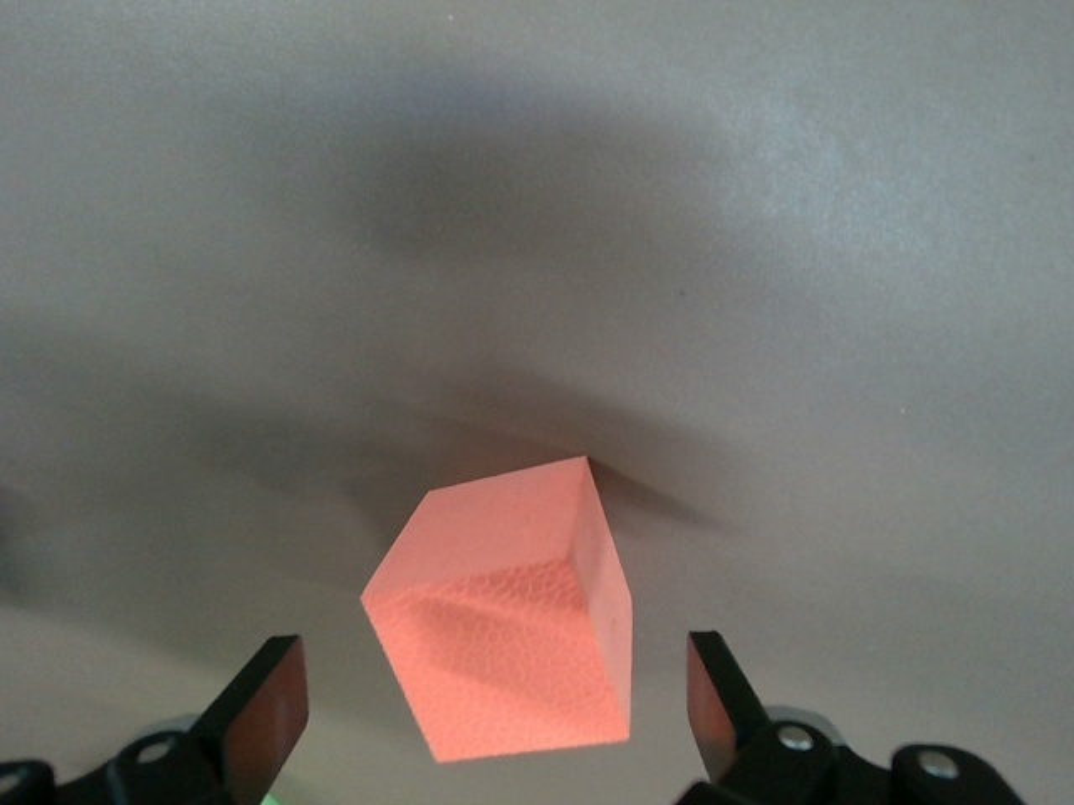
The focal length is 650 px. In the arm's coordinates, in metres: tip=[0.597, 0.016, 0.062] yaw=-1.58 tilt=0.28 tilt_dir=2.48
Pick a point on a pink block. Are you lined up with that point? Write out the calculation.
Pink block: at (497, 599)
Spot straight below the gripper: (500, 635)
Offset right in the picture ≈ -0.001 m
Offset up in the picture ≈ 0.011 m
Picture right, in the arm's axes = (cos(yaw), sin(yaw)) = (cos(-1.58), sin(-1.58)) = (-0.009, -1.000)
Picture up, in the arm's axes = (-sin(yaw), cos(yaw)) = (1.000, -0.009)
Move = offset right * picture right + offset up * picture up = -0.001 * (-0.009, -1.000) + 0.011 * (1.000, -0.009) = (0.011, 0.001) m
New position = tip + move = (0.597, 0.016) + (0.011, 0.001) = (0.608, 0.017) m
Length of the move = sqrt(0.011^2 + 0.001^2) = 0.011 m
Lined up (within 0.02 m)? 0.011 < 0.02, so yes
